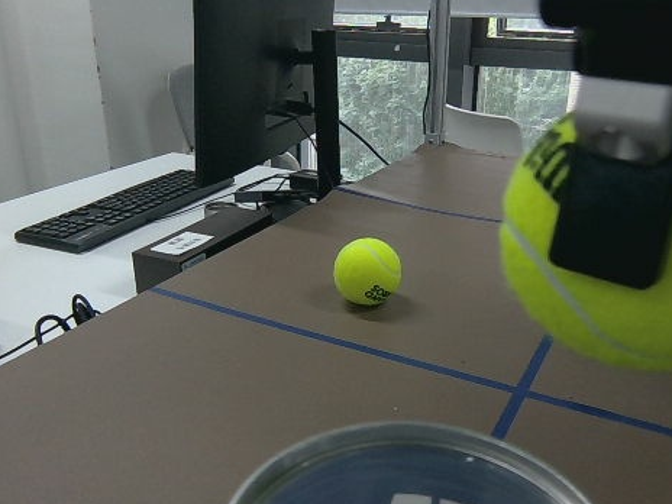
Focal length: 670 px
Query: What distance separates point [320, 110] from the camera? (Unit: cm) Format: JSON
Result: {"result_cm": 114}
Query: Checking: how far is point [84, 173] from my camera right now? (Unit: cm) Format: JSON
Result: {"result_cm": 231}
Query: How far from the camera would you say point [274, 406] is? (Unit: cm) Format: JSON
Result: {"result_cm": 53}
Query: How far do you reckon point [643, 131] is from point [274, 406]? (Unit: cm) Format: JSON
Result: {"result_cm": 44}
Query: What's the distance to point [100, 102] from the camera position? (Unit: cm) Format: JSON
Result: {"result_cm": 218}
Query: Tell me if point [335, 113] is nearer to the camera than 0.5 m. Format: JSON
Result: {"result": false}
